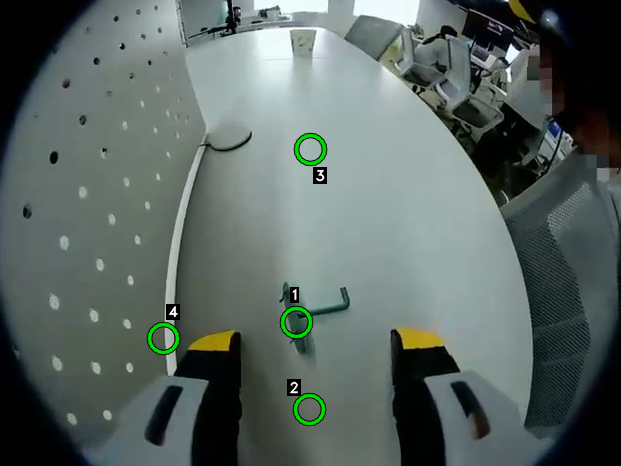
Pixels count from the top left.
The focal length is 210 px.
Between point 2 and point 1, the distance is 6 centimetres.
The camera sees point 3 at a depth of 20 centimetres.
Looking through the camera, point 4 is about 10 centimetres away.
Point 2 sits 10 centimetres from the camera.
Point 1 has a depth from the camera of 12 centimetres.
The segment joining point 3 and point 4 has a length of 21 centimetres.
